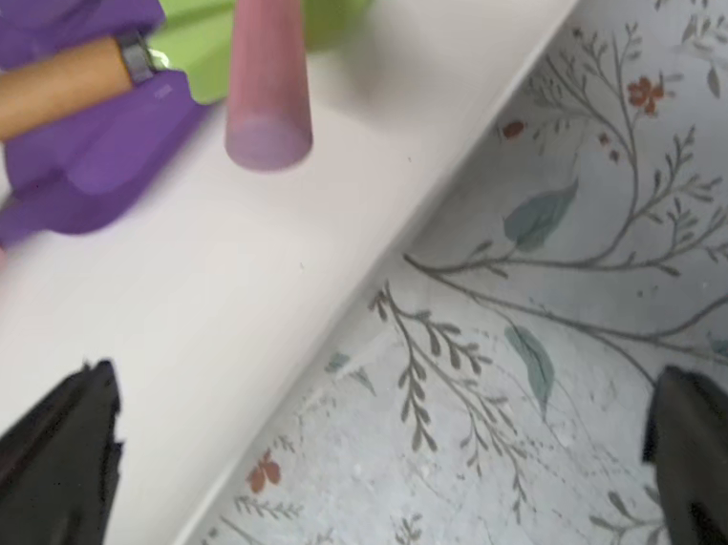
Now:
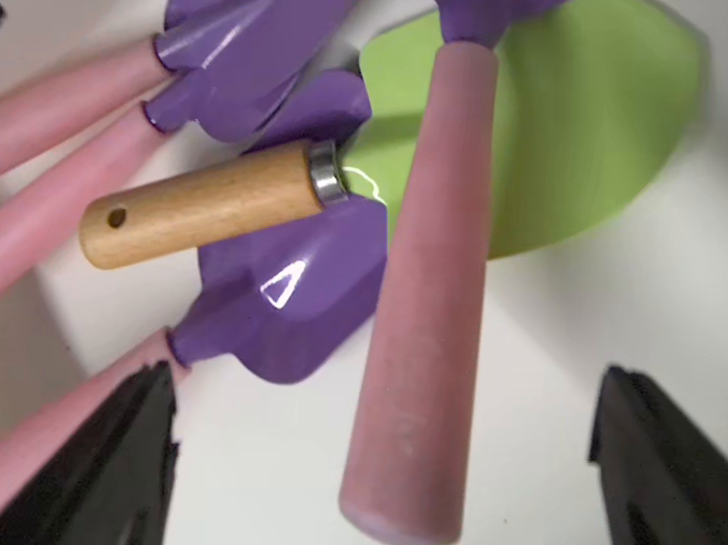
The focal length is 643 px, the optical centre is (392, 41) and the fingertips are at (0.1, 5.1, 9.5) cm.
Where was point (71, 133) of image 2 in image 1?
out of view
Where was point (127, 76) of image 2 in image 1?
out of view
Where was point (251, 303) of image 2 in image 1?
[61, 189]
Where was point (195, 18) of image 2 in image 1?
out of view
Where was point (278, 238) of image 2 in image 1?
[83, 133]
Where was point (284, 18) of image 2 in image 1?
out of view
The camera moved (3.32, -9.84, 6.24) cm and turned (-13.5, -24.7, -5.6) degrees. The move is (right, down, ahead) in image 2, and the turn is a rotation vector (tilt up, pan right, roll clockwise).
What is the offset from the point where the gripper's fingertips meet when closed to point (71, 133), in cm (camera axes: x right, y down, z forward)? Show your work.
Match in image 1: out of view, so can't triangulate
Depth ≈ 24.0 cm
Right of the camera ≈ -12.0 cm
Down from the camera ≈ 3.2 cm
Offset = (right, down, depth) - fingertips = (-12.0, 3.2, 24.0) - (0.1, 5.1, 9.5) = (-12.1, -1.9, 14.5) cm
If I closed now, would that point be between the fingertips? no
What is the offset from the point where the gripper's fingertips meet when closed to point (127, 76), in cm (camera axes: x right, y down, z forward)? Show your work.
Match in image 1: out of view, so can't triangulate
Depth ≈ 23.2 cm
Right of the camera = (x - centre x) * depth / focal length = (127 - 392) * 23.2 / 643 = -9.6 cm
Down from the camera = (y - centre y) * depth / focal length = (76 - 41) * 23.2 / 643 = 1.3 cm
Offset = (right, down, depth) - fingertips = (-9.6, 1.3, 23.2) - (0.1, 5.1, 9.5) = (-9.7, -3.8, 13.7) cm
If I closed now, would that point be between the fingertips? no
